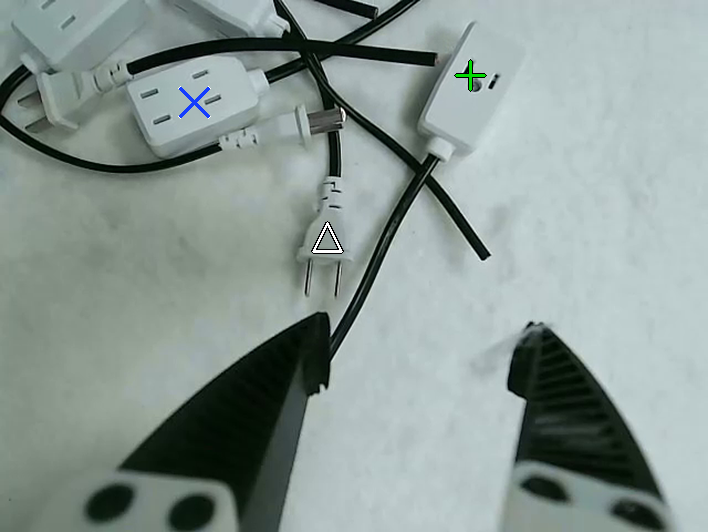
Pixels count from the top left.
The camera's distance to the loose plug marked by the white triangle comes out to 8 in.
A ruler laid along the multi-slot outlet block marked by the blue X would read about 2 in.
